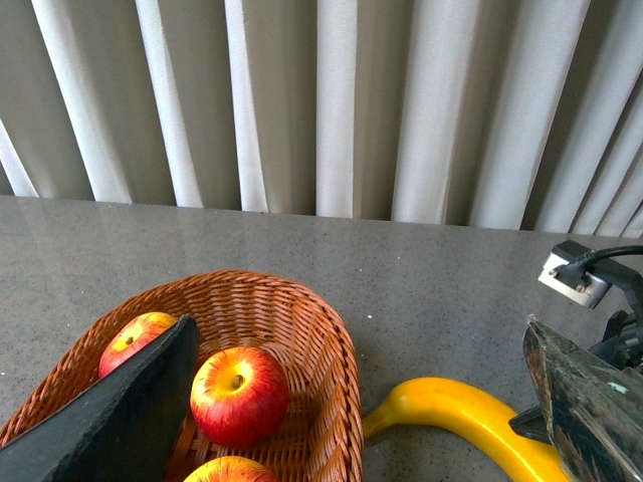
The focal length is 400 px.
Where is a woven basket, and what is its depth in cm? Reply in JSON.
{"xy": [248, 308], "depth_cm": 41.4}
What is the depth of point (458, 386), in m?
0.34
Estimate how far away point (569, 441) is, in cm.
8.2
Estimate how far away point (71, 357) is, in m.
0.32
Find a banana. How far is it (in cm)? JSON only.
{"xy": [452, 406], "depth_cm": 32.8}
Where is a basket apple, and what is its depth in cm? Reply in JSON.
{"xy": [239, 397], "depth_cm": 27.4}
